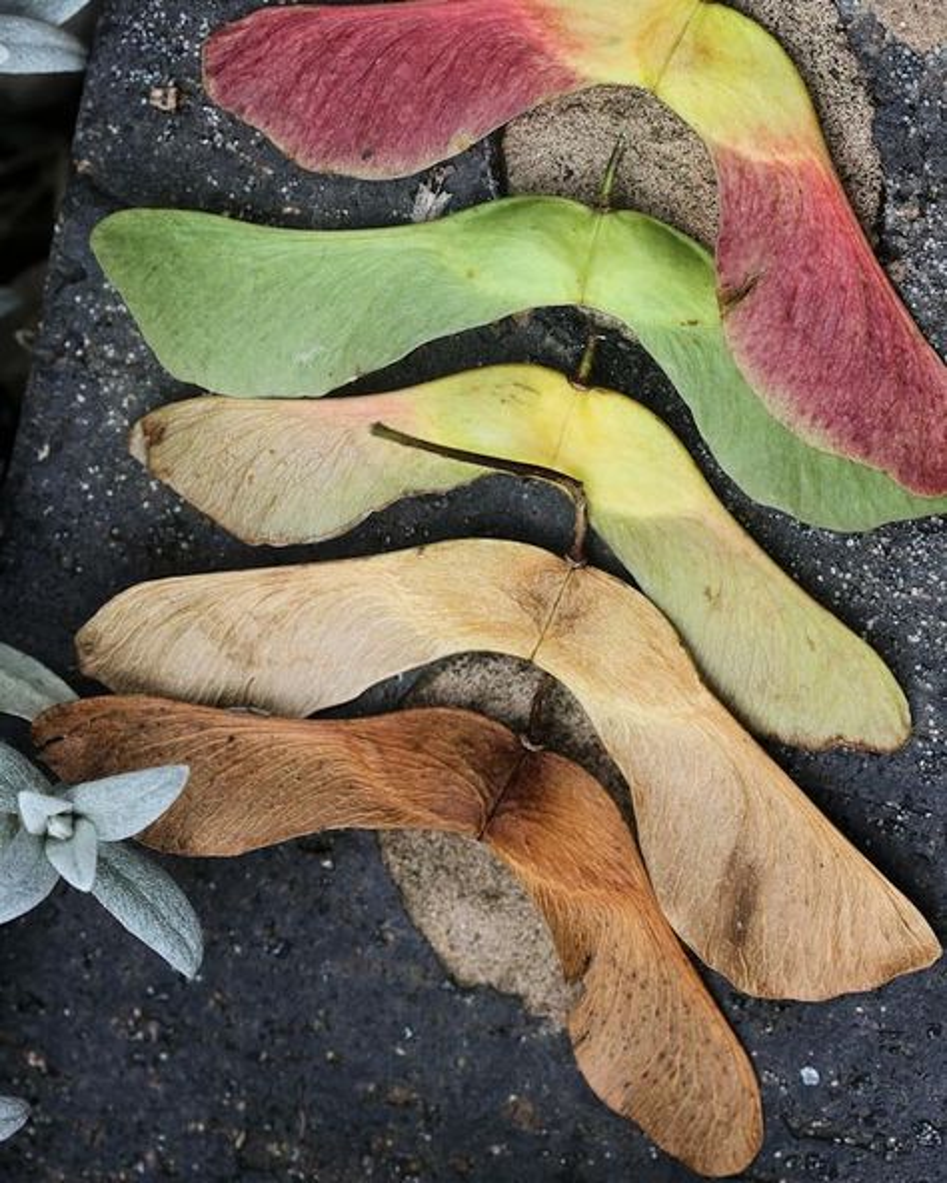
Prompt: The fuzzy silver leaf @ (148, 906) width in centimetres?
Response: 0.6 centimetres

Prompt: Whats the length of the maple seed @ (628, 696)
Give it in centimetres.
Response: 7.5 centimetres

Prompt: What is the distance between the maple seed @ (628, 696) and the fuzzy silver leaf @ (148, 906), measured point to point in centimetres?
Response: 4.5 centimetres

